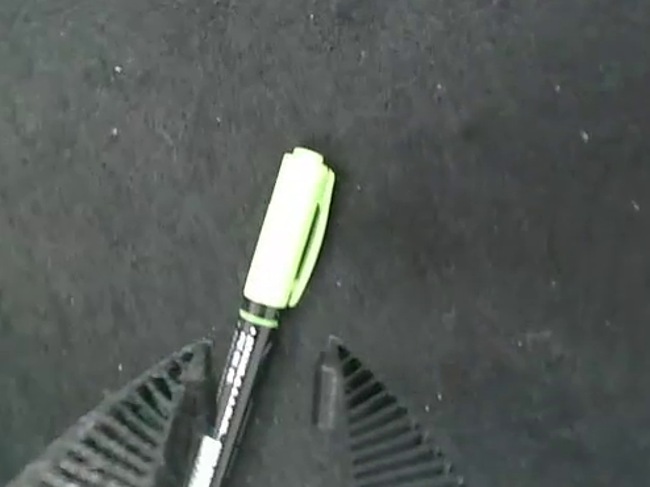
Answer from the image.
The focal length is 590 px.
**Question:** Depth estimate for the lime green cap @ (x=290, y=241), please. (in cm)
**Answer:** 15

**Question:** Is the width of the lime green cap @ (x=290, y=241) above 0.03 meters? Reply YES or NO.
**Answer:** NO

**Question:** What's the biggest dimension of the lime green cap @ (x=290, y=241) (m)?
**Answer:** 0.04

